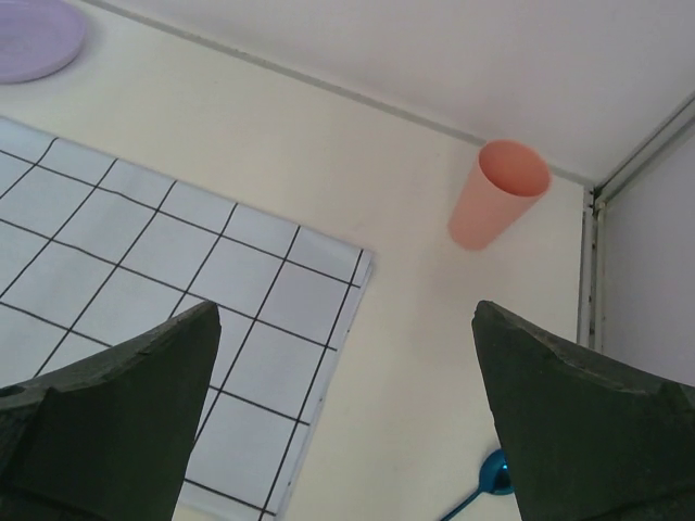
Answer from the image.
Relative to the camera, the cup seen at x=497, y=197 sits at a depth of 45cm.
From the viewpoint of this photo, the blue spoon seen at x=497, y=474 is 42cm away.
Of the spot at x=324, y=156 and the spot at x=338, y=370, the one with the larger depth is the spot at x=324, y=156.
